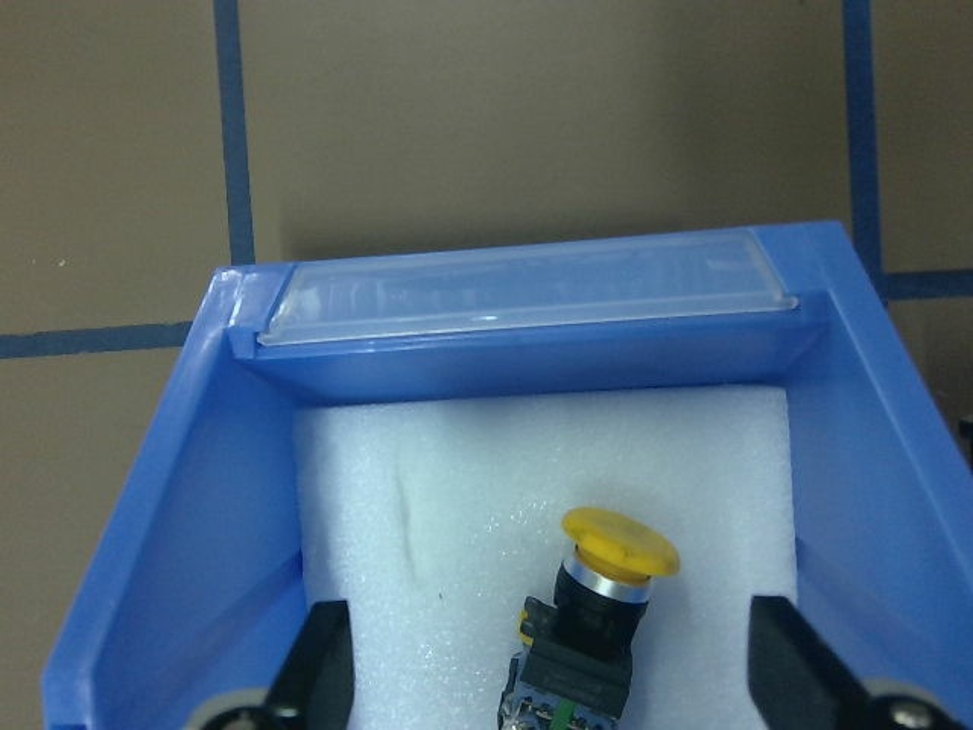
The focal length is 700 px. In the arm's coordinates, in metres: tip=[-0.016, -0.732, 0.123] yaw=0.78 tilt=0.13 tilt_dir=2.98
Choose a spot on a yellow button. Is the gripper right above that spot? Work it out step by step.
Yellow button: at (619, 548)
Where the gripper would land: (547, 529)
Error right in the image ≈ 0.022 m
Error up in the image ≈ 0.004 m
Image right, in the arm's axes = (cos(yaw), sin(yaw)) = (cos(0.78), sin(0.78)) = (0.711, 0.703)
Image up, in the arm's axes = (-sin(yaw), cos(yaw)) = (-0.703, 0.711)
Move = error right · image right + error up · image up = 0.022 · (0.711, 0.703) + 0.004 · (-0.703, 0.711) = (0.013, 0.018) m
Target = tip + move = (-0.016, -0.732) + (0.013, 0.018) = (-0.003, -0.714) m
Length of the move = √(0.013² + 0.018²) = 0.022 m
Lined up (within 0.02 m)? 0.022 ≥ 0.02, so no
